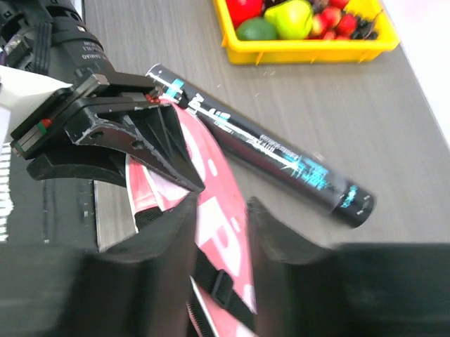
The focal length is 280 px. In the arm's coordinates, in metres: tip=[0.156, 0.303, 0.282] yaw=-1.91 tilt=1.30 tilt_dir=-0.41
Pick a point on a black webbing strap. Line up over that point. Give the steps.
Black webbing strap: at (216, 282)
Spot straight below the gripper: (179, 254)
Offset right in the image ≈ 0.013 m
Offset up in the image ≈ -0.040 m
Image right, in the arm's axes = (cos(yaw), sin(yaw)) = (cos(-1.91), sin(-1.91)) = (-0.333, -0.943)
Image up, in the arm's axes = (-sin(yaw), cos(yaw)) = (0.943, -0.333)
Move = offset right × image right + offset up × image up = 0.013 × (-0.333, -0.943) + (-0.040) × (0.943, -0.333) = (-0.042, 0.001) m
New position = tip + move = (0.156, 0.303) + (-0.042, 0.001) = (0.114, 0.304) m
Distance to move = √((-0.042)² + 0.001²) = 0.042 m
Lined up already (within 0.02 m)? 0.042 ≥ 0.02, so no
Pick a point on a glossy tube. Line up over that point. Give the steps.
Glossy tube: at (238, 135)
Spot straight below the gripper: (179, 254)
Offset right in the image ≈ 0.068 m
Offset up in the image ≈ 0.165 m
Image right, in the arm's axes = (cos(yaw), sin(yaw)) = (cos(-1.91), sin(-1.91)) = (-0.333, -0.943)
Image up, in the arm's axes = (-sin(yaw), cos(yaw)) = (0.943, -0.333)
Move = offset right × image right + offset up × image up = 0.068 × (-0.333, -0.943) + 0.165 × (0.943, -0.333) = (0.133, -0.119) m
New position = tip + move = (0.156, 0.303) + (0.133, -0.119) = (0.289, 0.184) m
Distance to move = √(0.133² + (-0.119)²) = 0.178 m
Lined up already (within 0.02 m)? 0.178 ≥ 0.02, so no
